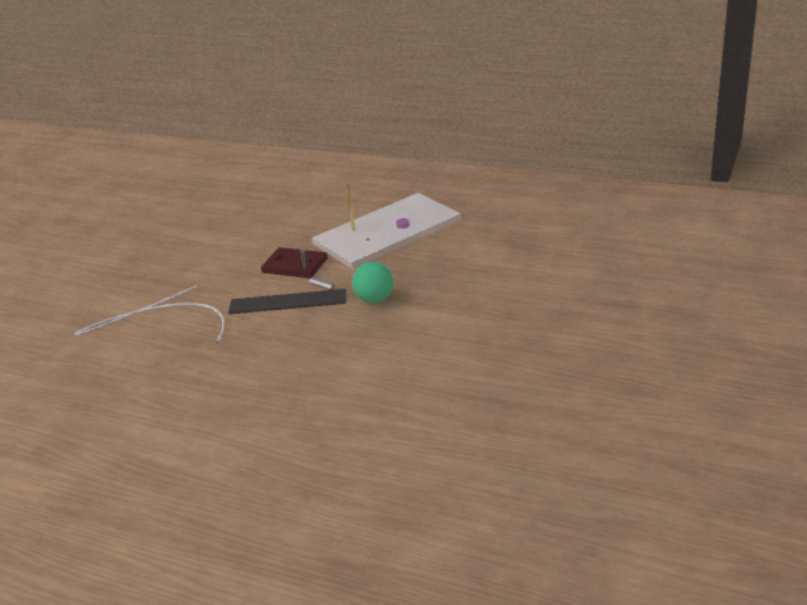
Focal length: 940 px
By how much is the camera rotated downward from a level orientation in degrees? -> approximately 33°
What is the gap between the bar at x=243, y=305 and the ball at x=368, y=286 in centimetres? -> approximately 1.6 centimeters
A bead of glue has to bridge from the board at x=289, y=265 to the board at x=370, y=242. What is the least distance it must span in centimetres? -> approximately 0.7 centimeters
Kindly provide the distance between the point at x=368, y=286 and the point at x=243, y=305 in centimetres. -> approximately 15.6 centimeters
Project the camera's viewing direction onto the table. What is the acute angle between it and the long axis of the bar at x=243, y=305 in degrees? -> approximately 89°
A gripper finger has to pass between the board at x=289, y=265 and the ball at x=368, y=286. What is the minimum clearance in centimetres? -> approximately 7.6 centimeters
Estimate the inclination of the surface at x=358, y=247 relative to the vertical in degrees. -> approximately 90°
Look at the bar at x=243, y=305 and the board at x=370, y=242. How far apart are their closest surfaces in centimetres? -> approximately 5.0 centimeters
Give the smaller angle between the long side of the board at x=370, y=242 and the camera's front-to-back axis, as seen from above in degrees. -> approximately 56°
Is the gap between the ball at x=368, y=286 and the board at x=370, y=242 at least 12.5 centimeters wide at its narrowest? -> no
